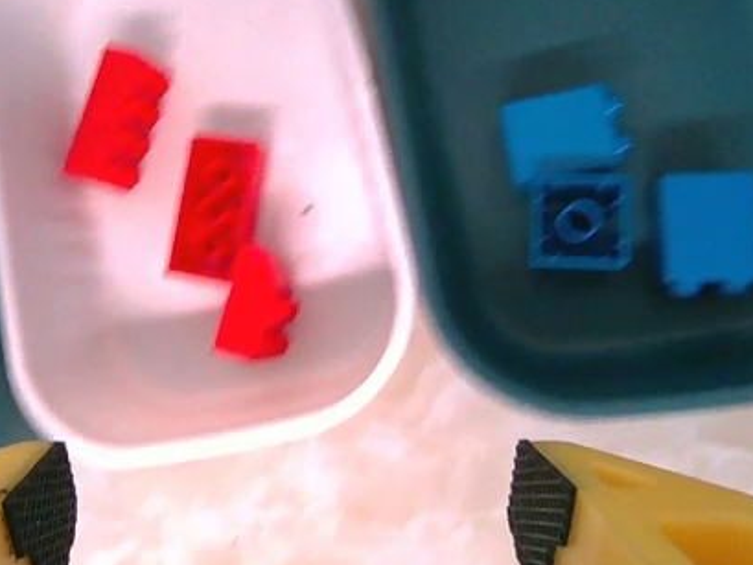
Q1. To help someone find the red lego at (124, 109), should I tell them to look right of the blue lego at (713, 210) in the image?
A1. no

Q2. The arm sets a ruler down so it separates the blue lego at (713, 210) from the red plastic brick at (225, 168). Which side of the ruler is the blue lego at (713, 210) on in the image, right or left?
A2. right

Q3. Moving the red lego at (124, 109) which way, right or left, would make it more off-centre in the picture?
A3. left

